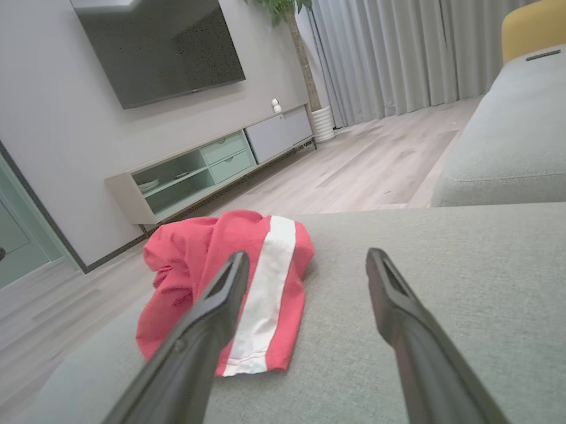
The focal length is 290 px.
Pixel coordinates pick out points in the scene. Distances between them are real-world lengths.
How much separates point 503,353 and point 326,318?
5.39 inches

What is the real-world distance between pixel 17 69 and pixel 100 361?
218.1 cm

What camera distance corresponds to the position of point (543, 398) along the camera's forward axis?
0.137 metres

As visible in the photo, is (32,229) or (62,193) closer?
(62,193)

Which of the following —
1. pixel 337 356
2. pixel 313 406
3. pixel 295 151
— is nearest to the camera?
pixel 313 406

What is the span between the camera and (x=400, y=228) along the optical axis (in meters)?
0.368

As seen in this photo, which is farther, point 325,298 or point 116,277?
point 116,277

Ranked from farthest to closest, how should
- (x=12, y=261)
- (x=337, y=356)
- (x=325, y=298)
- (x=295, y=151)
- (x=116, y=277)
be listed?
1. (x=295, y=151)
2. (x=12, y=261)
3. (x=116, y=277)
4. (x=325, y=298)
5. (x=337, y=356)

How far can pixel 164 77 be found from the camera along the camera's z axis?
91.39 inches

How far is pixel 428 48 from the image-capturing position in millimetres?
3122

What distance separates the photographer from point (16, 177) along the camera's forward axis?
1763 mm

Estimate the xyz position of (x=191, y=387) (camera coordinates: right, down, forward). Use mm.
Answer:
(-20, 38, 61)

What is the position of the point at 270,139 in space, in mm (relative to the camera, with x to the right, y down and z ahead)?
(-109, -650, 2686)

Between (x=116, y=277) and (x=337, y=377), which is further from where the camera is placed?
(x=116, y=277)

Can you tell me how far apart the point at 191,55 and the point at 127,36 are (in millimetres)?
484

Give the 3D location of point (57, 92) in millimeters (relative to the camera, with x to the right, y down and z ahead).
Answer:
(-1397, -739, 1914)

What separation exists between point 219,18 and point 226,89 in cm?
56.8

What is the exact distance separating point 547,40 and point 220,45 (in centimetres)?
251.7

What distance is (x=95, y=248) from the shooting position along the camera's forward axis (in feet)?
6.729

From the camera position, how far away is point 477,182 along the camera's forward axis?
1.722 feet

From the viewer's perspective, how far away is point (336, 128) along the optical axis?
418.3cm

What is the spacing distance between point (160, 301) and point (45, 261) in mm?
2926

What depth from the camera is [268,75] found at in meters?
3.239
